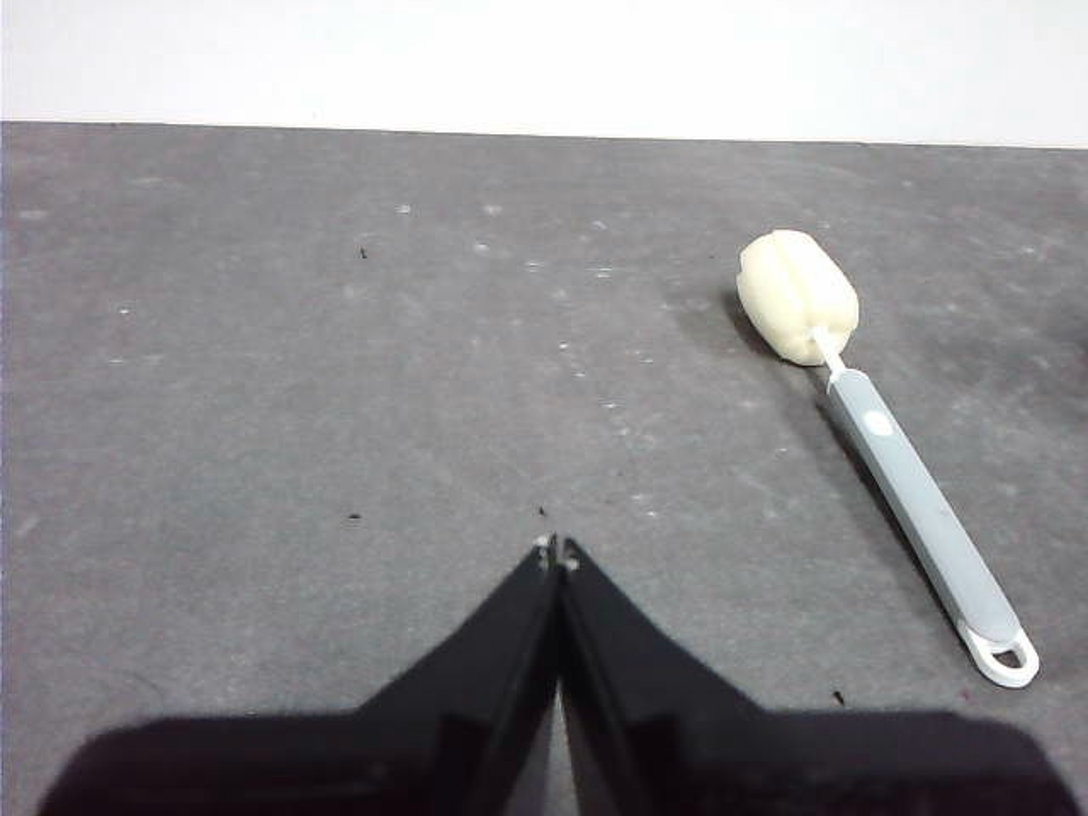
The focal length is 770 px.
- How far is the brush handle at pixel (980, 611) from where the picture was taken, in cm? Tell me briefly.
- The brush handle at pixel (980, 611) is at a depth of 27.0 centimetres.
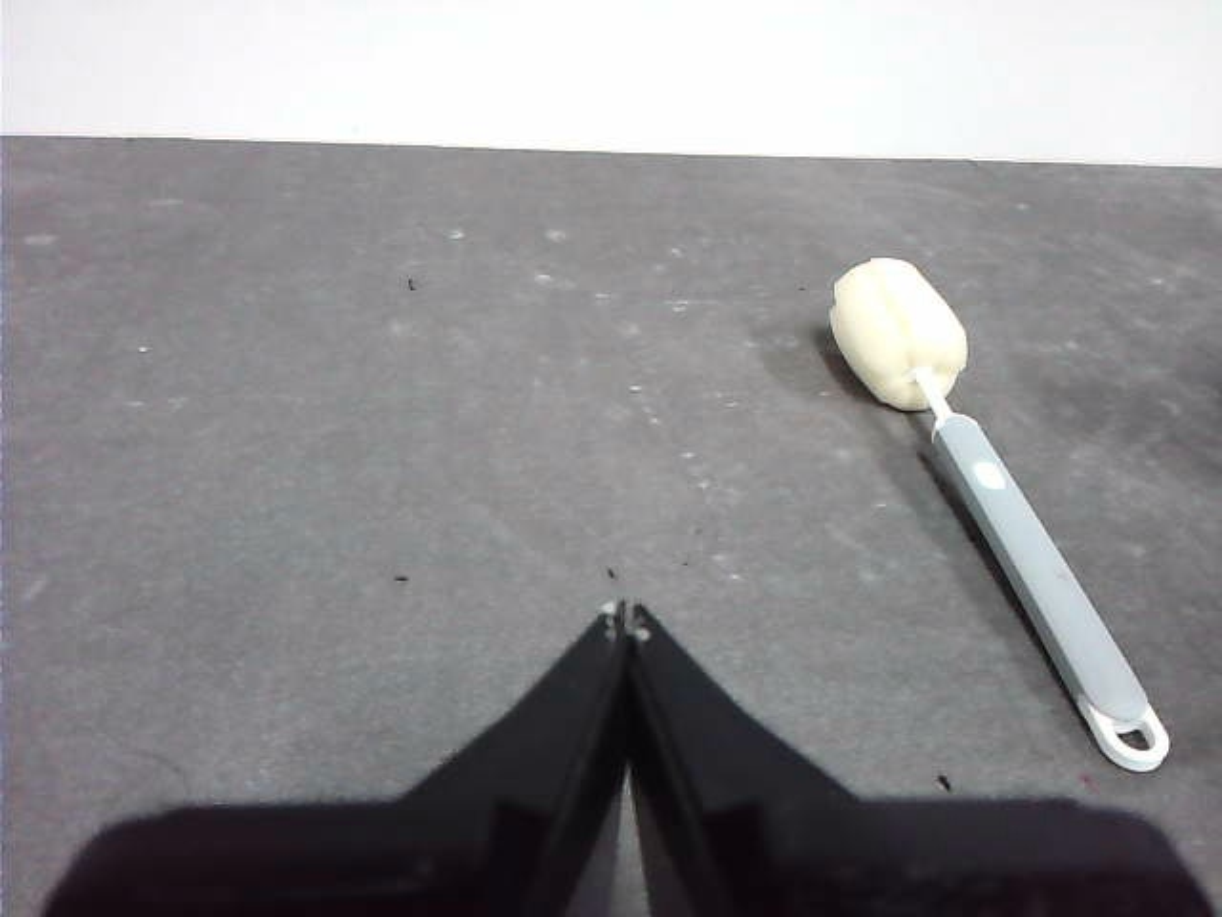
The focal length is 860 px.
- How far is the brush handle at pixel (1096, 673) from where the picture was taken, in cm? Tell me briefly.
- The brush handle at pixel (1096, 673) is at a depth of 27.3 centimetres.
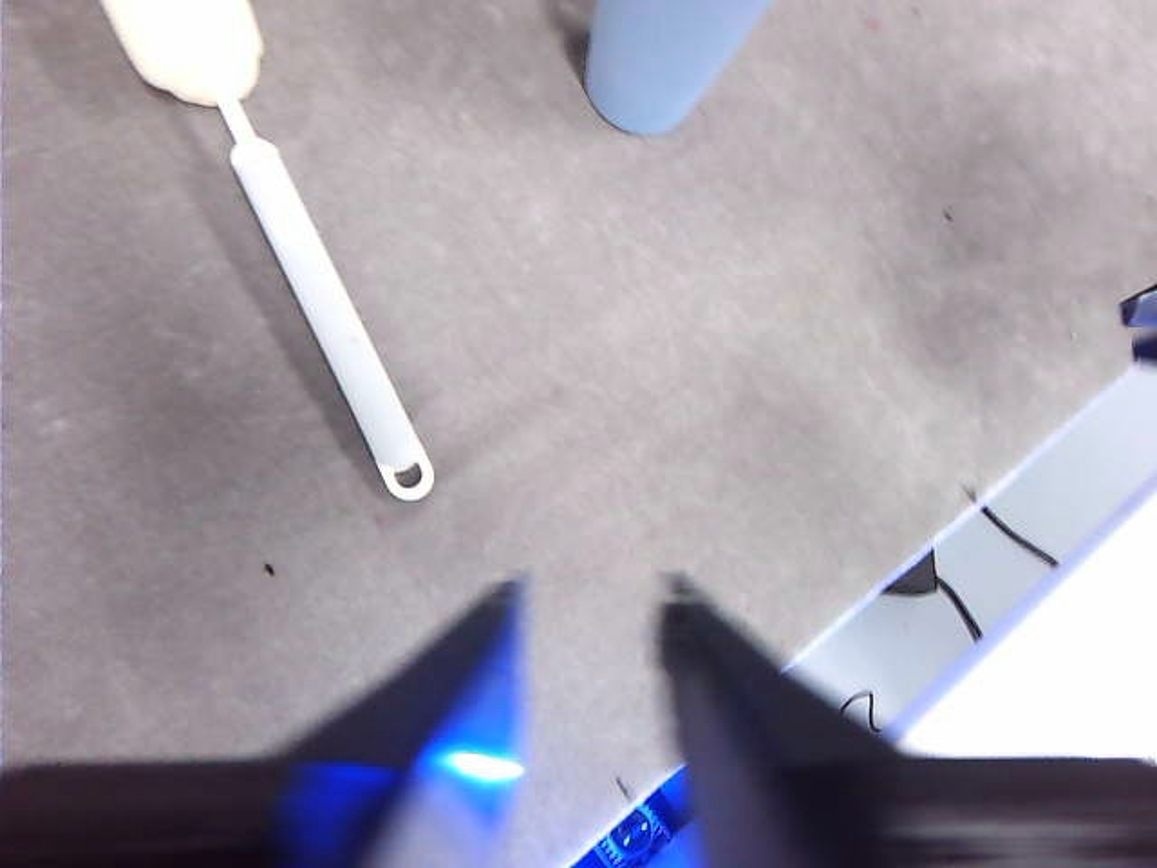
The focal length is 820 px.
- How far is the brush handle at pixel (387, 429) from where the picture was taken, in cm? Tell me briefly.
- The brush handle at pixel (387, 429) is at a depth of 32.9 centimetres.
